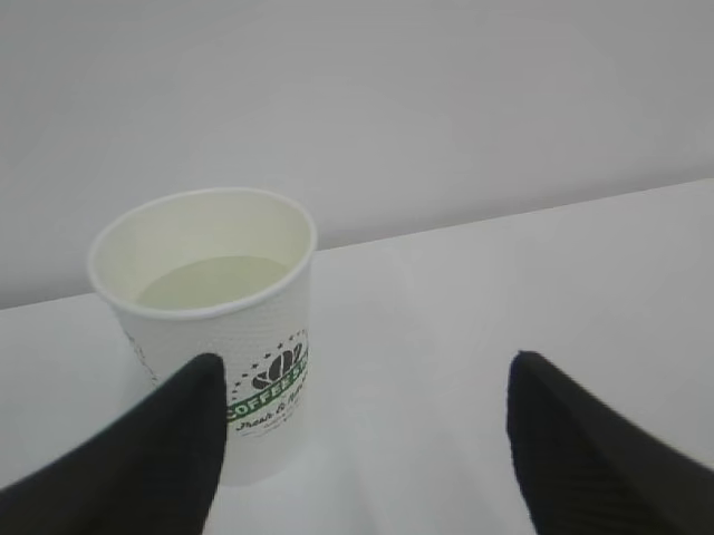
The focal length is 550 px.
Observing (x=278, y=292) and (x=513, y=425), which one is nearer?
(x=513, y=425)

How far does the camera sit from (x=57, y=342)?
0.339m

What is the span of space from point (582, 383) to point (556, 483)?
0.226m

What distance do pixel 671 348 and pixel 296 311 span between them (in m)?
0.231

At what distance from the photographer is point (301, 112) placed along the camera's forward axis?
36.3cm

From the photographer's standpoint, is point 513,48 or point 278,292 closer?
point 278,292

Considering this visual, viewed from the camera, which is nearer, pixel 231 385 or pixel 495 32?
pixel 231 385

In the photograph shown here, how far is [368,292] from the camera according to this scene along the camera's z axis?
37.0 cm

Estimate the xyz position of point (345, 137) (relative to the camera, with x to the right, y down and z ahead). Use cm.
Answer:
(-0.8, -7.8, 38.4)

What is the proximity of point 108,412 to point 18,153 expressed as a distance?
16.3cm

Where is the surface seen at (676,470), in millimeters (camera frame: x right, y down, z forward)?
(42, 29, 73)

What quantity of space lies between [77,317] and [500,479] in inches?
10.84

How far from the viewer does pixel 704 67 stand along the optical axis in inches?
17.40

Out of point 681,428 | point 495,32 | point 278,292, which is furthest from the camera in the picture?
point 495,32

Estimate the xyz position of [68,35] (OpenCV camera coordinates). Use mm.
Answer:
(-156, -116, 299)

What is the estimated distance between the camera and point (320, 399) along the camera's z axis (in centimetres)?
29.4

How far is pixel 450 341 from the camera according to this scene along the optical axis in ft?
1.074

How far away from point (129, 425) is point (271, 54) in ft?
0.954

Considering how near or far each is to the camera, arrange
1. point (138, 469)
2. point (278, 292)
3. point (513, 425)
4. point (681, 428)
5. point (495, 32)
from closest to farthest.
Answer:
point (138, 469)
point (513, 425)
point (278, 292)
point (681, 428)
point (495, 32)

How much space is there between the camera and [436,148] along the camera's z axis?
1.357ft

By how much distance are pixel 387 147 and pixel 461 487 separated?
0.779 feet

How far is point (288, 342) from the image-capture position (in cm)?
21.6

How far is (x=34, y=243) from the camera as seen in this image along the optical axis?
0.363 meters
